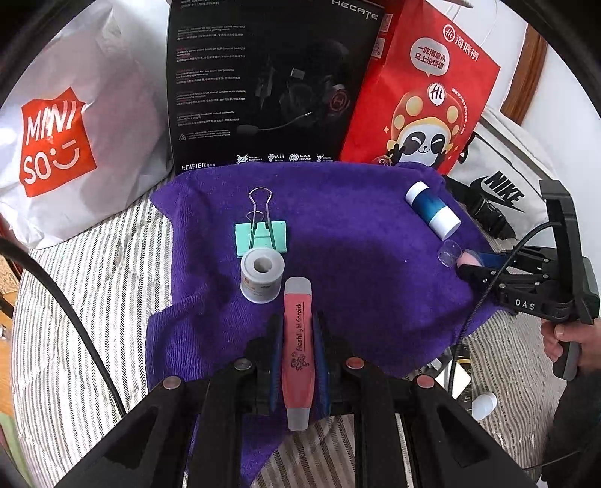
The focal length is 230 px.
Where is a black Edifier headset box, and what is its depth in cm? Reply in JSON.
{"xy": [271, 83], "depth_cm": 17.6}
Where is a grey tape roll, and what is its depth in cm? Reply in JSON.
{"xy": [262, 275], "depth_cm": 14.4}
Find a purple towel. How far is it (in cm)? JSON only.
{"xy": [357, 263], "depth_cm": 20.0}
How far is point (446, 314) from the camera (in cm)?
18.3
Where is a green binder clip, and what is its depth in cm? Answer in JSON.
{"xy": [261, 233], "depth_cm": 18.0}
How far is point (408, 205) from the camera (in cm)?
27.2
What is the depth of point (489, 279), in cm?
17.4
